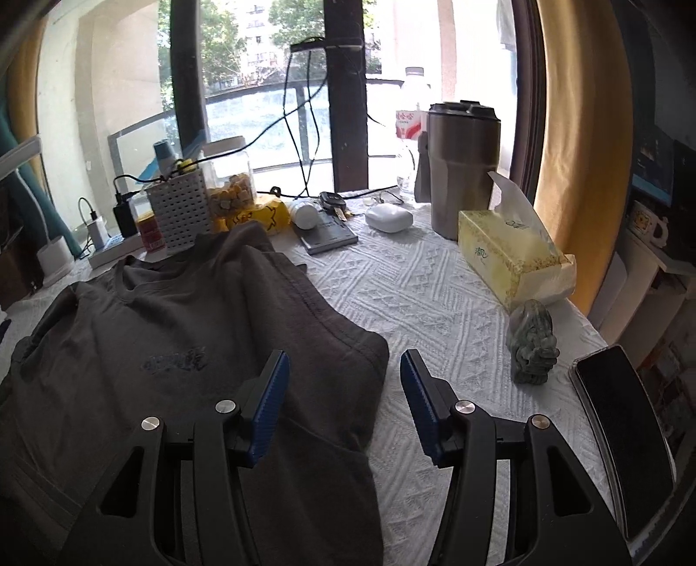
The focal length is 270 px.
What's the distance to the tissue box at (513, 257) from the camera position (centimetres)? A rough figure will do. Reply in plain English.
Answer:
Seen from the camera, the tissue box at (513, 257) lies at a depth of 19 cm.
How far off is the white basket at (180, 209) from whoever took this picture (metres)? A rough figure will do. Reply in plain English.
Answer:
In camera coordinates, the white basket at (180, 209) has a depth of 0.32 m.
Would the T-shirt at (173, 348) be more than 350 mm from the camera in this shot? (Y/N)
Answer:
N.
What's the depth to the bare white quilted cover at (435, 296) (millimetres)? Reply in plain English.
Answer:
The bare white quilted cover at (435, 296) has a depth from the camera of 232 mm.
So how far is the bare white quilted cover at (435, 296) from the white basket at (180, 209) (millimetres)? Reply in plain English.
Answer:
The bare white quilted cover at (435, 296) and the white basket at (180, 209) are 352 mm apart.
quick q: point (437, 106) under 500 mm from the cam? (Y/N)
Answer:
Y.
